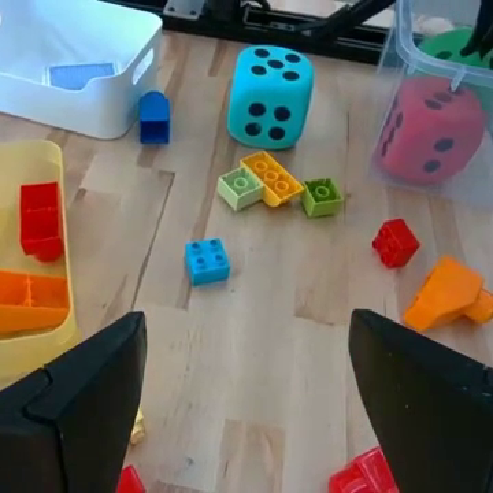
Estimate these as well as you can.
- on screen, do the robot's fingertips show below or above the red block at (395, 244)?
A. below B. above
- A
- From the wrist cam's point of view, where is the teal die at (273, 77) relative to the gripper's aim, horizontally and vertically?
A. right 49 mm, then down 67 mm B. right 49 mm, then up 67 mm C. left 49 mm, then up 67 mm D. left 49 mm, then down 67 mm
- B
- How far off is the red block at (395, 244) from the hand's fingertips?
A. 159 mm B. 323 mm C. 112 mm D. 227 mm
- B
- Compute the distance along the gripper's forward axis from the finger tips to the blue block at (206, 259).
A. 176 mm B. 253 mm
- B
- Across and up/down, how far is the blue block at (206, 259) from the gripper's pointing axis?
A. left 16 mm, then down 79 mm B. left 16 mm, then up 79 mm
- A
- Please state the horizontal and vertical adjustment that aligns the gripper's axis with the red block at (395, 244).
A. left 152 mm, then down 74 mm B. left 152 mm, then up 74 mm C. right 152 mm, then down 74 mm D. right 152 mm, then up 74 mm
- C
